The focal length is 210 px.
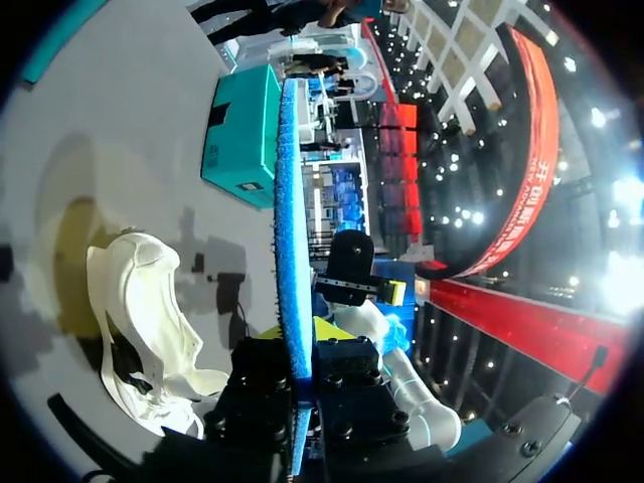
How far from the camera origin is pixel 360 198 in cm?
624.8

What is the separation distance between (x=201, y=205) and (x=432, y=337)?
7195 millimetres

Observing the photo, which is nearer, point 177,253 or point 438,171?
point 177,253

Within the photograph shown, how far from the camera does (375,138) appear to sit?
605.2 cm

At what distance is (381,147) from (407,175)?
1196 millimetres

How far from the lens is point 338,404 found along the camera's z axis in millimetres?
50

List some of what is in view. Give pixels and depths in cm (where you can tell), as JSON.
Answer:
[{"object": "insole", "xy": [293, 222], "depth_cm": 5.8}, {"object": "white shoe", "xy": [142, 322]}]

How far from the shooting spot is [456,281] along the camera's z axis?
452.8cm

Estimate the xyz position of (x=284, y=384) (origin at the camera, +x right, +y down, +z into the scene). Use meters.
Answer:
(-0.010, 0.050, 0.061)

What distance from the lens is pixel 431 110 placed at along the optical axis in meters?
5.386

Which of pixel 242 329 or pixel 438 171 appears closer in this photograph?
pixel 242 329

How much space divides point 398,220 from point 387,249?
3.070 feet

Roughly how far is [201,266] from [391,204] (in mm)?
6456

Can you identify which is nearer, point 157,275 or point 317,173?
point 157,275

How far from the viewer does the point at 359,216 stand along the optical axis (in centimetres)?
631.2

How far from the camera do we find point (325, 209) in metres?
6.338

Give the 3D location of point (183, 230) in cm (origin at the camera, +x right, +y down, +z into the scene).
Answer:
(-23.8, -1.7, 33.8)

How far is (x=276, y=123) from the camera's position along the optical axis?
0.662 metres
